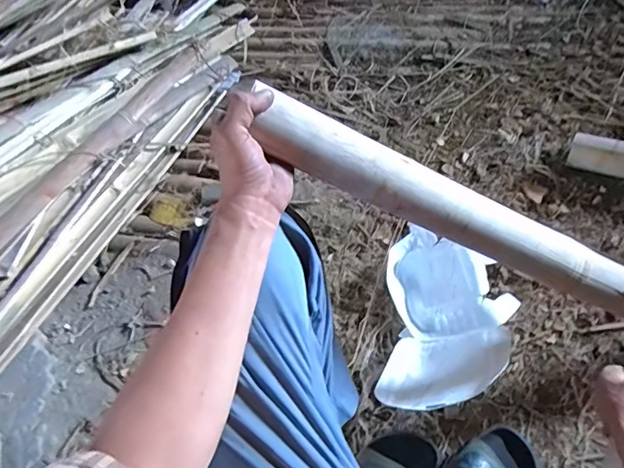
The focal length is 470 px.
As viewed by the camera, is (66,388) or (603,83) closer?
(66,388)

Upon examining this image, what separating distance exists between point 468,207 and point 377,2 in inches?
45.97

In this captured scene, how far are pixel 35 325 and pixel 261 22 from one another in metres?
1.071

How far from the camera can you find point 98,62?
1295mm

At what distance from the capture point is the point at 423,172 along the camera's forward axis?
50.7 cm

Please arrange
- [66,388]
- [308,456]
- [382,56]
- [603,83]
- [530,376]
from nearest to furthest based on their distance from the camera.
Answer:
1. [308,456]
2. [530,376]
3. [66,388]
4. [603,83]
5. [382,56]

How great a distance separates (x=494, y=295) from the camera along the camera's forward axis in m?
0.815

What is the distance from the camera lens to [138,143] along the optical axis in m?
1.232

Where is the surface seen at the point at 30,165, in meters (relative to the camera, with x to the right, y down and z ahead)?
(-0.671, -0.162, 1.147)

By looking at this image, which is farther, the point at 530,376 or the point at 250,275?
the point at 530,376

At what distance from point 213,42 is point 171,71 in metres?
0.169

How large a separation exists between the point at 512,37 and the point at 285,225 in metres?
1.105

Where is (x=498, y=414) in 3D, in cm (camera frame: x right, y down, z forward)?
(29.5, 28.5, 72.4)

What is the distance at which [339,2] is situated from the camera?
1479mm

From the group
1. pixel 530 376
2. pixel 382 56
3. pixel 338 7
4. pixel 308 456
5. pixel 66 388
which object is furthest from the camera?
pixel 338 7

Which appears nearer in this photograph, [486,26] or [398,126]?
[398,126]

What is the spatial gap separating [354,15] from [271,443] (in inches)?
52.05

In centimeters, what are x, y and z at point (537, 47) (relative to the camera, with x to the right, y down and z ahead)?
(60.9, -50.4, 123.9)

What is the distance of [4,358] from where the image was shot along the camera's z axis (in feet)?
3.268

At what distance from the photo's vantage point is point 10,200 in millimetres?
1106

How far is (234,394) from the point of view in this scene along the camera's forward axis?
1.493ft

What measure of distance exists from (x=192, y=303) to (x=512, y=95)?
3.320 ft

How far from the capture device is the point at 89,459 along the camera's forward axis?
0.390 m
